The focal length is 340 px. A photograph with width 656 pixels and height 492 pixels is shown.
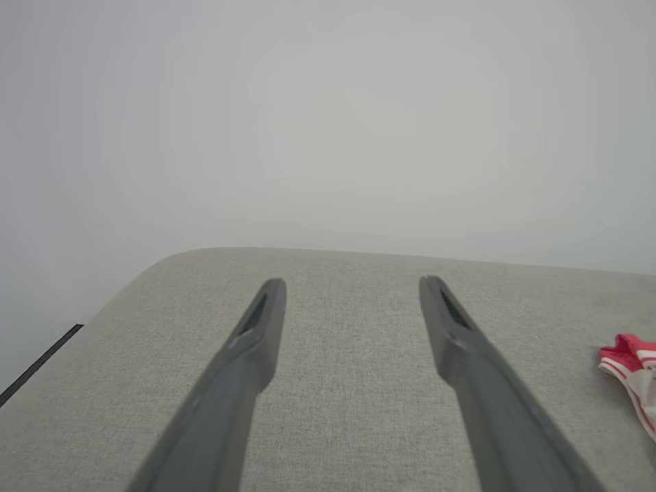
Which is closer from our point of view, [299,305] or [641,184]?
[299,305]

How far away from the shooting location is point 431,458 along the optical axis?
219 mm

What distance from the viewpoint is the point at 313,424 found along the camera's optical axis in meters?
0.243

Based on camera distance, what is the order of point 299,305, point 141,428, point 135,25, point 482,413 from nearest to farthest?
point 482,413, point 141,428, point 299,305, point 135,25

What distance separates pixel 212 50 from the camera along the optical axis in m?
0.505

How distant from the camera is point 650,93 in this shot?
1.580ft

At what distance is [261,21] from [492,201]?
1.545 feet

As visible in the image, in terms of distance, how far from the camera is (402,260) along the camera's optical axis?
46.0 cm

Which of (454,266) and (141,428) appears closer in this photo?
(141,428)

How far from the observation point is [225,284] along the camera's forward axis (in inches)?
16.79

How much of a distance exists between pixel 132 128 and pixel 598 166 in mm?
800

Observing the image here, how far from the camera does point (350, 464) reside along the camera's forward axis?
0.218 metres

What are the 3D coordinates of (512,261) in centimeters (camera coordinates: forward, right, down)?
(63.5, 35.9, 3.0)

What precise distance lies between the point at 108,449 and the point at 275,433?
11.3 centimetres

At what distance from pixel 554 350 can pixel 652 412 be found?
0.083m

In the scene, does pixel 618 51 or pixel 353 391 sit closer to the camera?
pixel 353 391

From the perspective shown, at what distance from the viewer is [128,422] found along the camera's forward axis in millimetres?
255

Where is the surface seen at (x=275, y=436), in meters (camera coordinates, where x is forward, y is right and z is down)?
(0.237, -0.036, 0.131)

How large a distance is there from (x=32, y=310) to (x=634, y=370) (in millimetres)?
970

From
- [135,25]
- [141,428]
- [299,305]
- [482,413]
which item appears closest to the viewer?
[482,413]

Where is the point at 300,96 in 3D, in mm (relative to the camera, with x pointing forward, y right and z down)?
(524, -44, -235)

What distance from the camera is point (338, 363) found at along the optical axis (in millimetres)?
293

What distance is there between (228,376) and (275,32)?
0.533 metres
